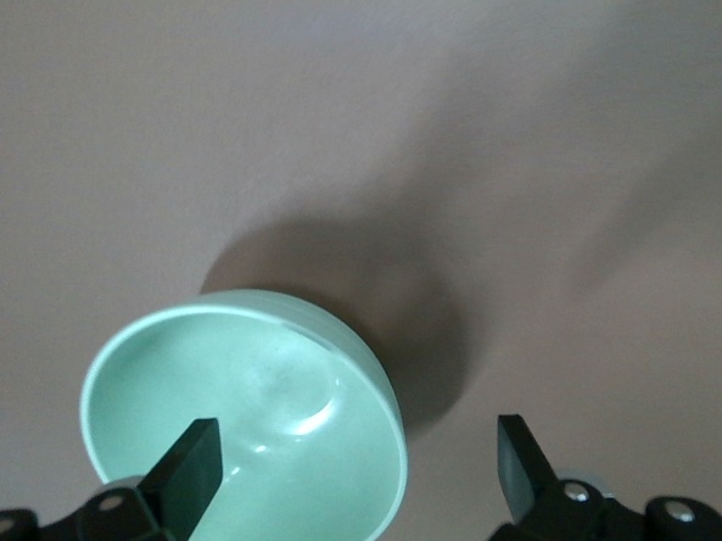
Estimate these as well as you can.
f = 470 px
Is the green bowl @ (296, 389) rightward of where the gripper currently is? Yes or no?

No

What's the approach distance from the fingertips to the green bowl @ (296, 389)?

5.7 cm from the fingertips.

